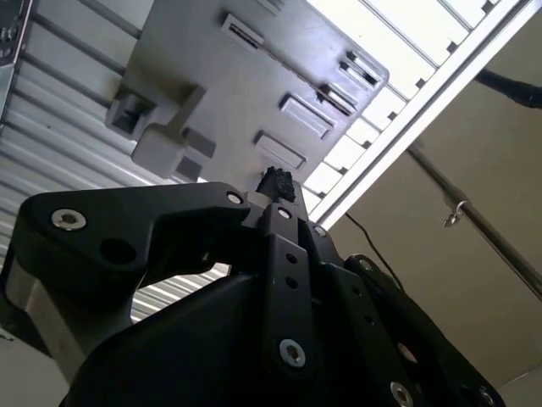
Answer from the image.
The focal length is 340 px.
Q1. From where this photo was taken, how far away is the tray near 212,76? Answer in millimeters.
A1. 324

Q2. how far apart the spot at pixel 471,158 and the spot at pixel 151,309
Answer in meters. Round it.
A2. 1.23

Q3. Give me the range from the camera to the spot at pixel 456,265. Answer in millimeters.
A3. 1558

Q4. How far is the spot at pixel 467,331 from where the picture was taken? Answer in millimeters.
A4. 1838

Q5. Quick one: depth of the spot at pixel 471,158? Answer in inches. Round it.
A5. 49

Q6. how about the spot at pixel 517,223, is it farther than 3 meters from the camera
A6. No

